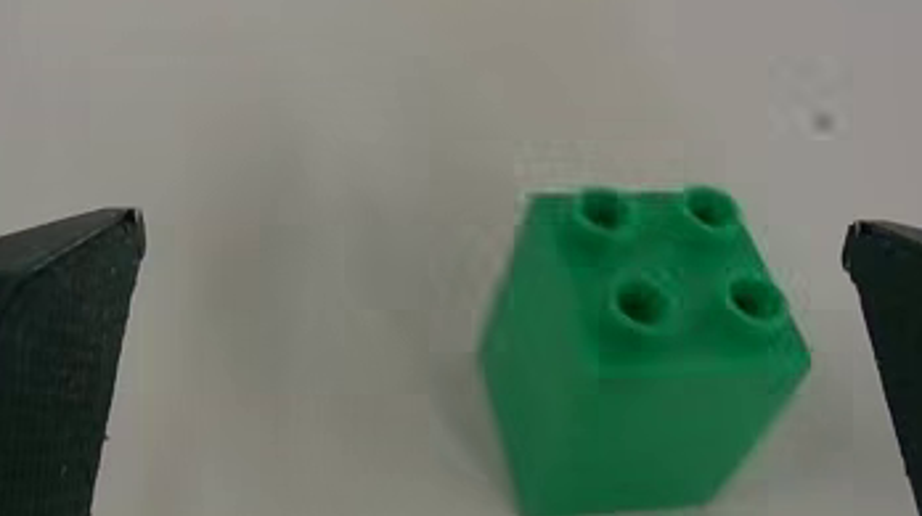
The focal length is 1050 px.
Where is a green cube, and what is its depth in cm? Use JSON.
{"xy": [642, 350], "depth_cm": 13.5}
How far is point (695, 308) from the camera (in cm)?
14.1
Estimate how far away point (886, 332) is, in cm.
9.7
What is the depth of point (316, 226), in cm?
18.7
